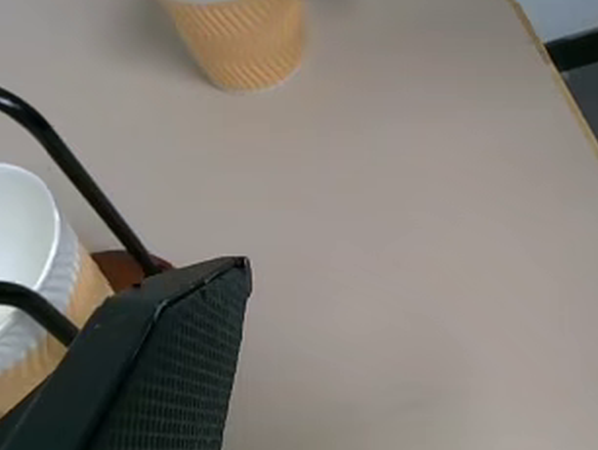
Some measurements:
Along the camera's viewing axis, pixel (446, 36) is 37.6 cm out.
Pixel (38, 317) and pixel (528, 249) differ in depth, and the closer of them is pixel (38, 317).
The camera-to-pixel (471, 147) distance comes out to 34.1 cm.
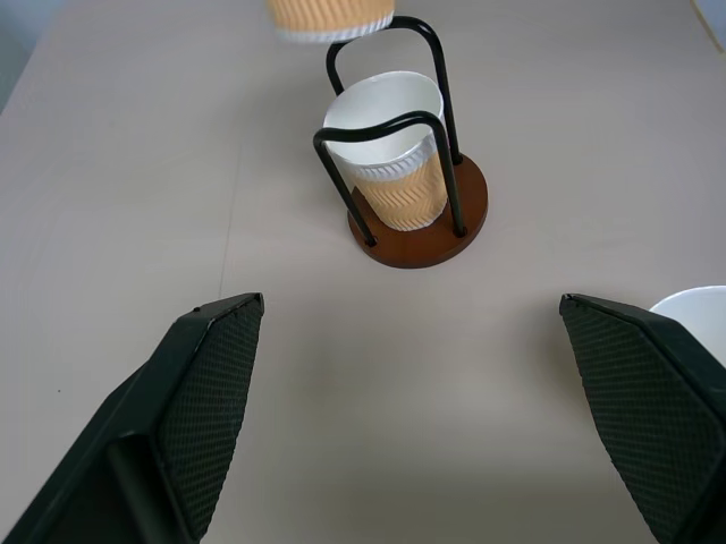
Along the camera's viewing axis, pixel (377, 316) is 30.8 cm out.
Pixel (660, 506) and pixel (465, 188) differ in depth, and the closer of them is pixel (660, 506).
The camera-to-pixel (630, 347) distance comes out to 7.8 cm.
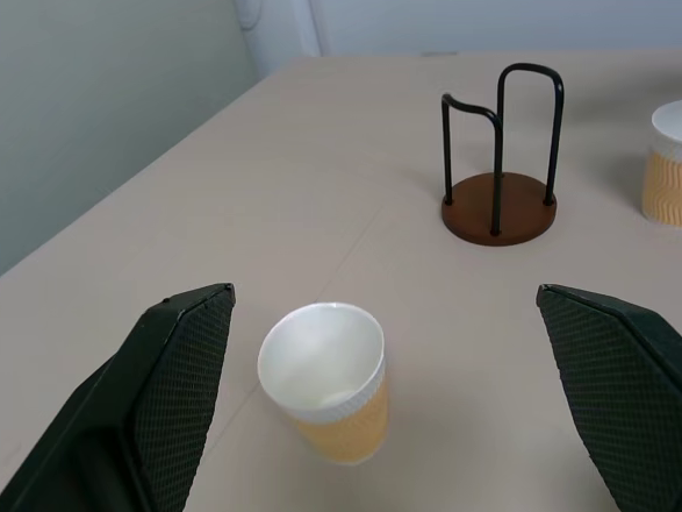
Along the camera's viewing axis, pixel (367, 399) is 24.6 cm out.
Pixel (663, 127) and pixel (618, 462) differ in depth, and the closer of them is pixel (618, 462).
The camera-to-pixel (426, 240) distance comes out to 43.0 cm.
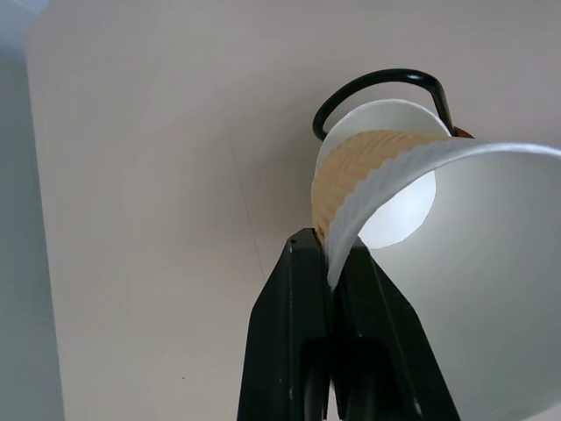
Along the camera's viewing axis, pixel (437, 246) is 15.2 cm out.
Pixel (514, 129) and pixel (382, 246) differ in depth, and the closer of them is pixel (382, 246).
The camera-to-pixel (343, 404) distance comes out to 6.5 cm.
